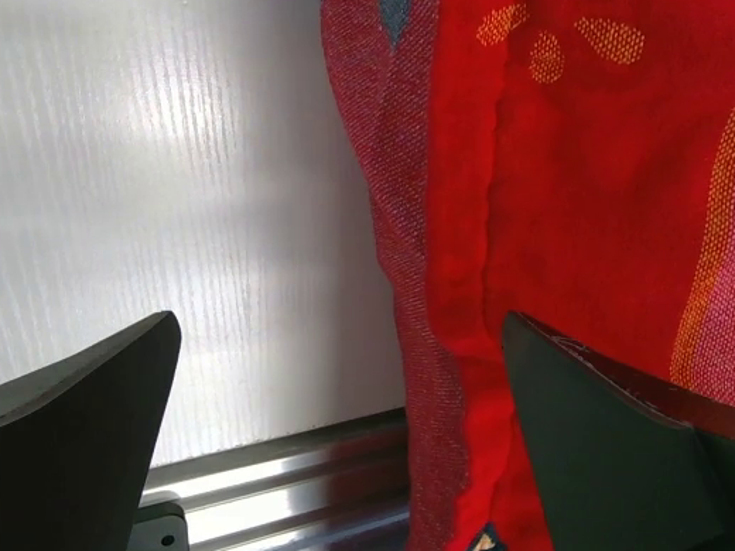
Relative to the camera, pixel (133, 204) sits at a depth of 22.3 centimeters.
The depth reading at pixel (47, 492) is 8.5 centimeters.
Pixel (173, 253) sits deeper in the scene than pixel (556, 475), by 12.0 centimeters.
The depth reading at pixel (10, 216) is 20.6 centimeters.
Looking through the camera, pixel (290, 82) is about 23.4 centimeters away.
